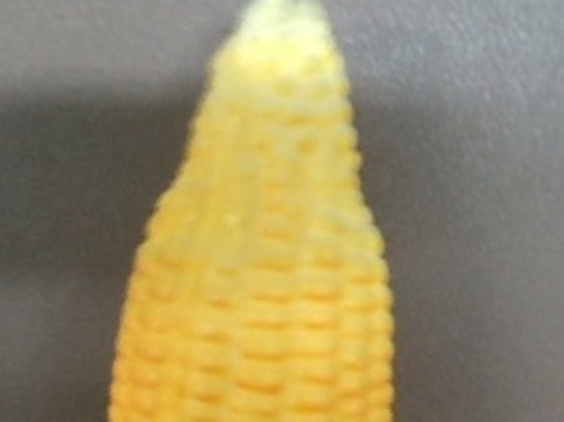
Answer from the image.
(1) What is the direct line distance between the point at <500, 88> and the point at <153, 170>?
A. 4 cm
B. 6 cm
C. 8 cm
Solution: B.
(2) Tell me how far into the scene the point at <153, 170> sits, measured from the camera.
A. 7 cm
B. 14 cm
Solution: B.
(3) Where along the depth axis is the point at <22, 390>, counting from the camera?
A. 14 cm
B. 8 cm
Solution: A.
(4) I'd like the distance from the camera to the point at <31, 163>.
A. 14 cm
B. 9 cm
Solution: A.
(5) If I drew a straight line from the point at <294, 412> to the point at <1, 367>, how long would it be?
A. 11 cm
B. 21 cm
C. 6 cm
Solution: C.
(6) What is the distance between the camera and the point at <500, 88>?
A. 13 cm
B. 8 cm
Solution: A.
